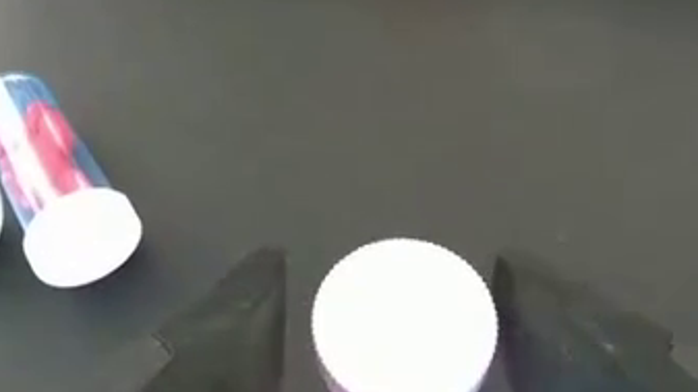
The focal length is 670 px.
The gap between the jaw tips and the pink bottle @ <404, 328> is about 16 mm.
